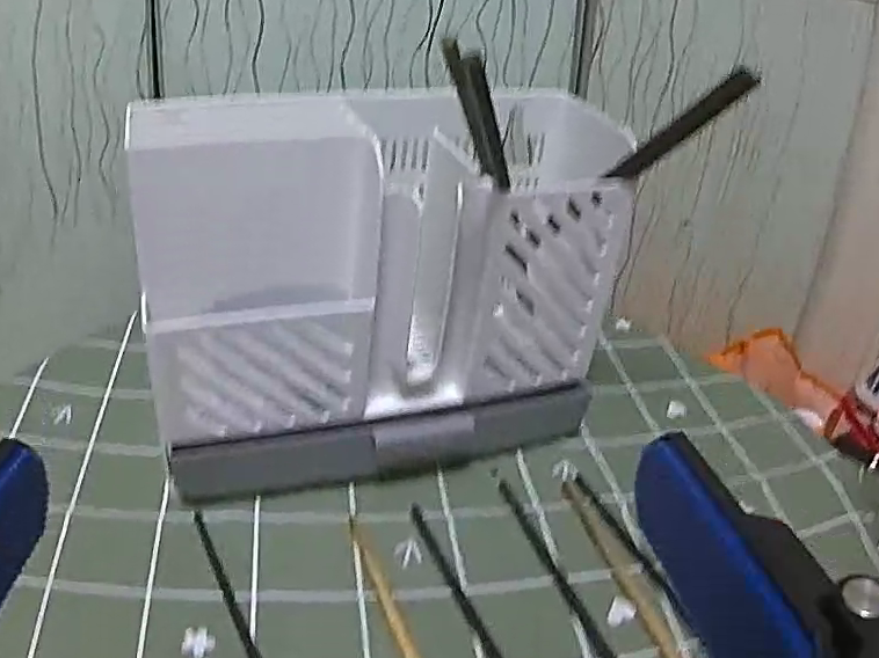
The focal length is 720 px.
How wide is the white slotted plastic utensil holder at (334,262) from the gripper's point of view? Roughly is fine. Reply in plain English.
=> I'd say 167 mm.
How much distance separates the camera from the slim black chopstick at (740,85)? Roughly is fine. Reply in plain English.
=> It's 278 mm away.
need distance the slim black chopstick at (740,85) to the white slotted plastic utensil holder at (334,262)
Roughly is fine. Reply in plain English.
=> I get 204 mm.
